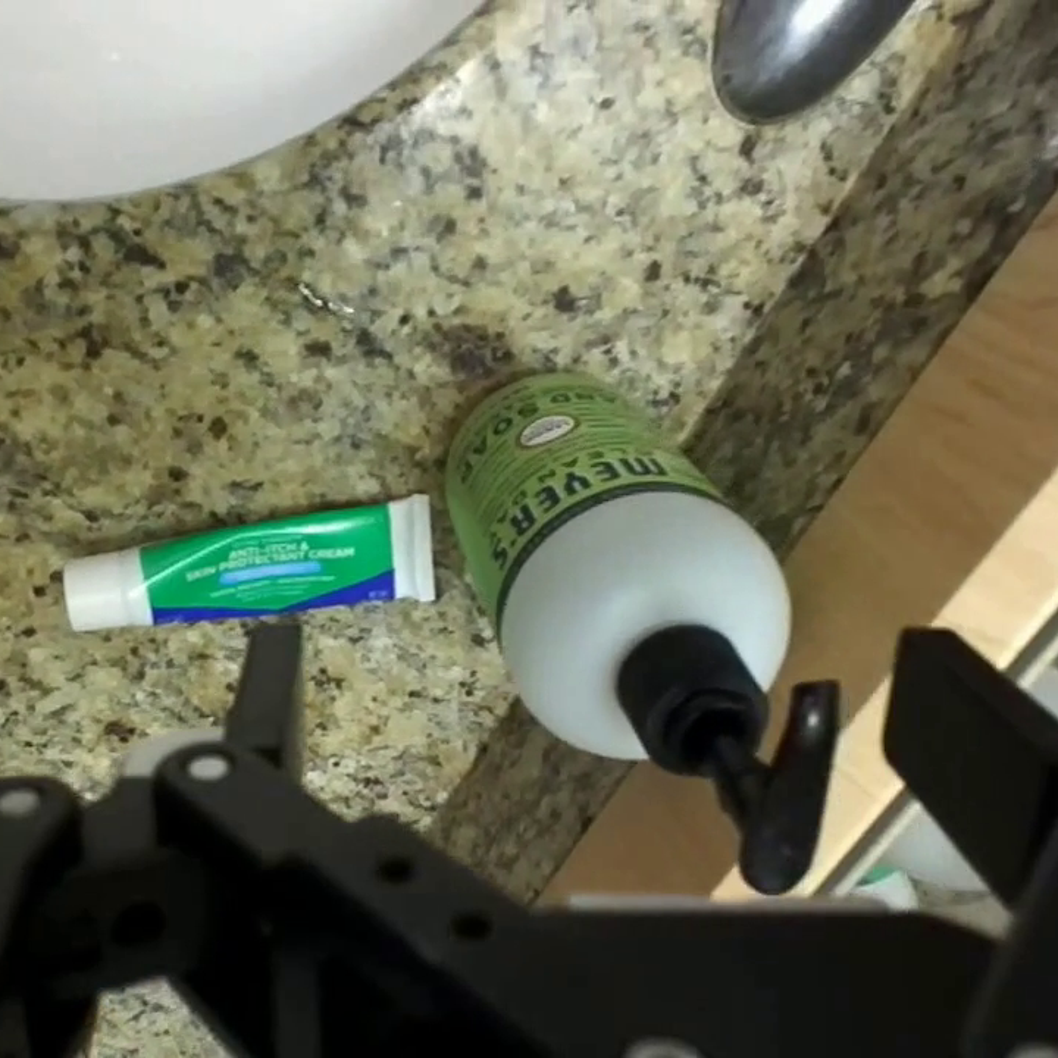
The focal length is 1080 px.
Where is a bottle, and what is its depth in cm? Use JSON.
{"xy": [623, 588], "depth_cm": 22.4}
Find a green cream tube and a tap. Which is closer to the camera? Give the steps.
Green cream tube: pixel (263, 565), depth ≈ 34.0 cm
Tap: pixel (800, 60), depth ≈ 30.2 cm
Comparison: 30.2 < 34.0
Closer to the camera: tap
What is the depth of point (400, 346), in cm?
32.9
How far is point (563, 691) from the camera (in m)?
0.23
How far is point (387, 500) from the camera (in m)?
0.35
